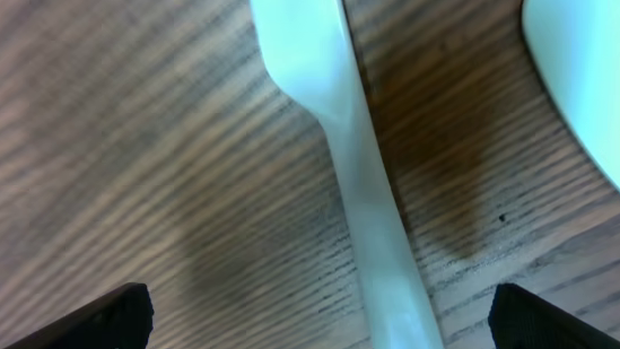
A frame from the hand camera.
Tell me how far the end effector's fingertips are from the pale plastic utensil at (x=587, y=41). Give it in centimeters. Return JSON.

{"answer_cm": 9}

